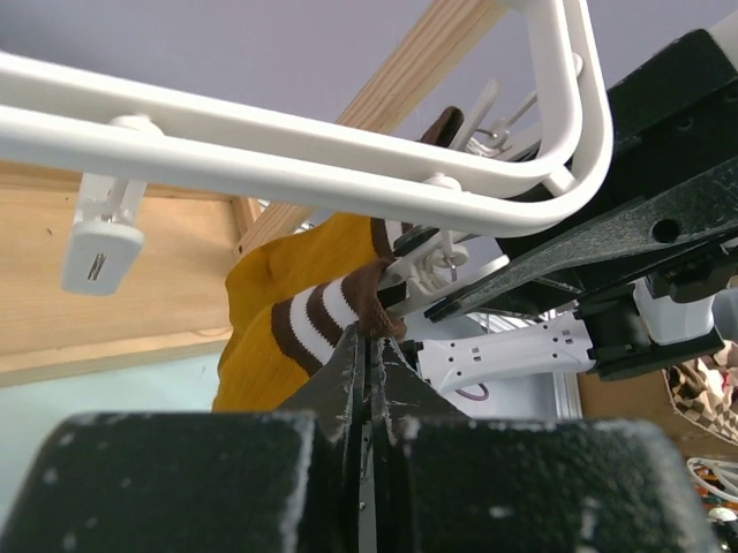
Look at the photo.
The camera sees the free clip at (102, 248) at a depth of 11cm.
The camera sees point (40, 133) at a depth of 8cm.
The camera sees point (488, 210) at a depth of 11cm.
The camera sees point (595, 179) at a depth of 12cm.
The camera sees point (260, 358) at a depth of 18cm.
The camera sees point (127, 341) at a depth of 45cm.
